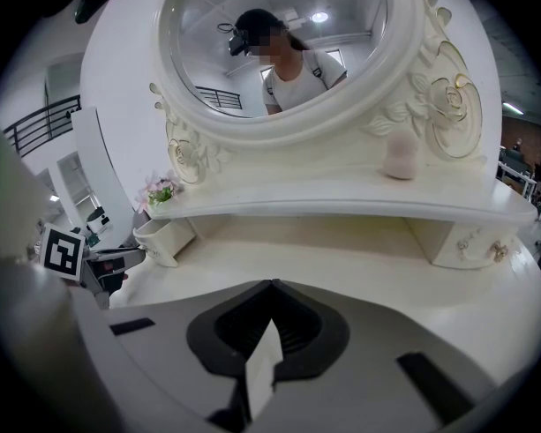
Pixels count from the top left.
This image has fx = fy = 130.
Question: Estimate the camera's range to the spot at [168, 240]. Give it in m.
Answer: I'd say 0.220 m.

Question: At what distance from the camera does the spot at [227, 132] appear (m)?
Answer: 0.203 m.

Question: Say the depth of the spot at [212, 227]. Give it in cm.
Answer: That's 28.3 cm.

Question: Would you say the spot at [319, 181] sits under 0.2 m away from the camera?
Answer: yes

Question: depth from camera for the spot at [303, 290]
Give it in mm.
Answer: Approximately 86 mm.

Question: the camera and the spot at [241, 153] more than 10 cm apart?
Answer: yes

